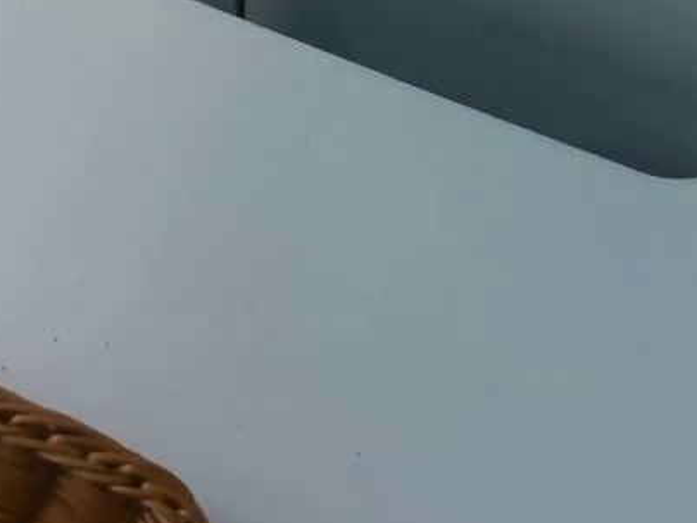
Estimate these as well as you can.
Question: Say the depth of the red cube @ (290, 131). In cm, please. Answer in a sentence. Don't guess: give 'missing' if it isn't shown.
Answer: missing

Question: Point to the white table, then give the depth in cm. Don't guess: give 'missing' if it isn't shown.
Answer: (451, 333), 44.1 centimeters

Question: How far off is the wicker basket from whoever took this picture? In cm, please. Tell me briefly. Don't guess: give 'missing' if it isn't shown.
Answer: Close to 35.7 centimeters.

Question: Checking: how far is point (301, 178) from my camera right now? In cm, please. Tell me briefly.
Answer: 46.6 centimeters from the camera.

